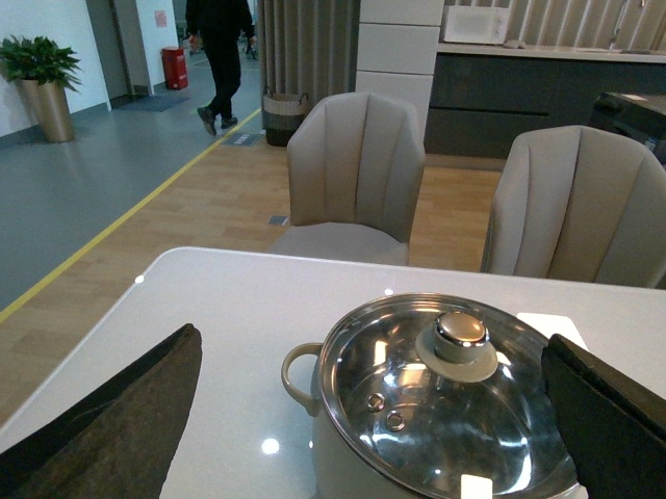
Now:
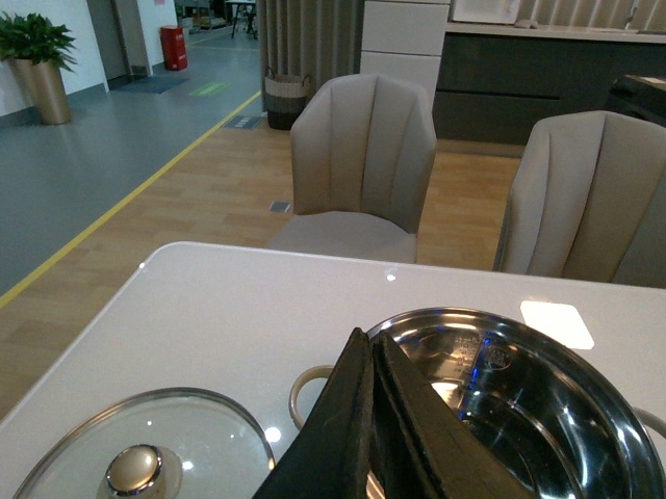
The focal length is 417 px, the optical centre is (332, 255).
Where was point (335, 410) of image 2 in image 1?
on the gripper
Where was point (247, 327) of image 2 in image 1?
[245, 322]
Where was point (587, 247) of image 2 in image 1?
[569, 254]
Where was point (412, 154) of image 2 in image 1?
[403, 167]
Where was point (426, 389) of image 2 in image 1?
on the gripper
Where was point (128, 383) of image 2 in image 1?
hidden
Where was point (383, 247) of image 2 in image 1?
[376, 256]
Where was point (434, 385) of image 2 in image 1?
[411, 364]
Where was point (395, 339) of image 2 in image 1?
[376, 321]
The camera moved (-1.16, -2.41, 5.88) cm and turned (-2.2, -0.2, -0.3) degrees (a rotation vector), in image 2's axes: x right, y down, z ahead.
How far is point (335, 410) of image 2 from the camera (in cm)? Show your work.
In image 1: it moves with the camera, so can't triangulate
Depth by eye ≈ 7.1 cm
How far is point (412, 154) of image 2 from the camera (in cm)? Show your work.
In image 1: (403, 167)
Lens distortion: small
Without the rotation = (403, 167) rotated by (2.2, 0.2, 0.3) degrees = (406, 150)
Disparity in x = 406 − 412 = -6 px, too small to triangulate
Depth by eye ≈ 130.5 cm
